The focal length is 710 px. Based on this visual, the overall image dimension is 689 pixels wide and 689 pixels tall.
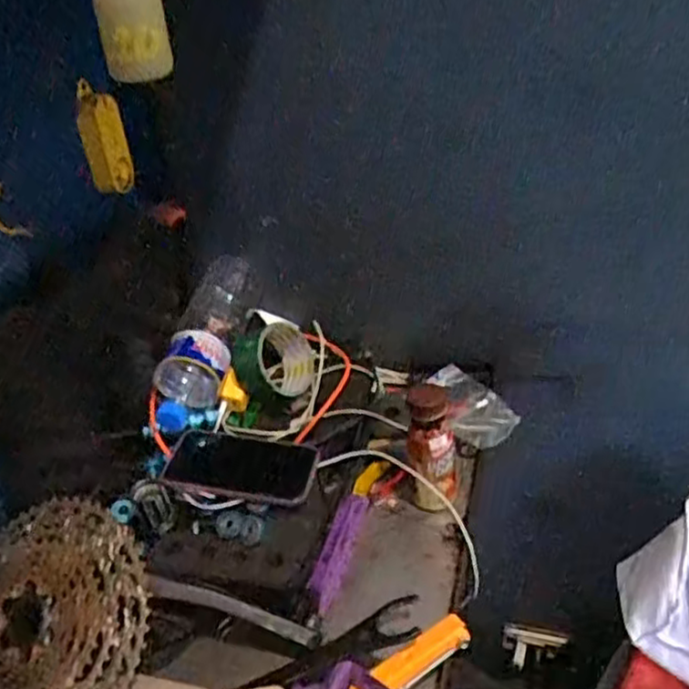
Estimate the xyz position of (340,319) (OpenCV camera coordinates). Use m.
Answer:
(-0.005, -0.033, 0.925)

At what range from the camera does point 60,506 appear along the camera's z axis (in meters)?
0.63

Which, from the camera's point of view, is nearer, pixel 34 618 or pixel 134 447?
pixel 34 618

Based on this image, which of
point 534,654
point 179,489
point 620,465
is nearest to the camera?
point 179,489

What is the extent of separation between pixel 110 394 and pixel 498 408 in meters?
0.45

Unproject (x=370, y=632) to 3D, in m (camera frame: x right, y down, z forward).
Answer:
(0.023, 0.256, 0.630)

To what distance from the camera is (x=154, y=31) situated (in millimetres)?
434

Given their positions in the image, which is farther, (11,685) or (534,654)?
(534,654)

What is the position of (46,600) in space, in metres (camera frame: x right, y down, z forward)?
(-0.243, 0.209, 0.578)

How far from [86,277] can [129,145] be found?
15.9 centimetres

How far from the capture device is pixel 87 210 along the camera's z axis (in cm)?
75.6

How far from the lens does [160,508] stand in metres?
0.70

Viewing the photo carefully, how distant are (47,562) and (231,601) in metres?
0.16

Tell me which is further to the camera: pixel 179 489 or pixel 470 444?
pixel 470 444

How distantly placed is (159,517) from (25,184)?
0.36 meters

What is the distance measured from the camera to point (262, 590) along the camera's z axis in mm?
655

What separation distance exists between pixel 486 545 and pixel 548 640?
29.0cm

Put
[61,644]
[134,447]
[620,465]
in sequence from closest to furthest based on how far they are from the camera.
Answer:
[61,644] < [134,447] < [620,465]

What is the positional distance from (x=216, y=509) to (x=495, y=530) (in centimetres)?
47.2

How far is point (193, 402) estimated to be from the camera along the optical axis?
0.81 meters

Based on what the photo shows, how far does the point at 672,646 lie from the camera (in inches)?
32.93

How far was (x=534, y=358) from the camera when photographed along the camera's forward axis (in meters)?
0.95

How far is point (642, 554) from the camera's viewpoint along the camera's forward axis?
2.768ft
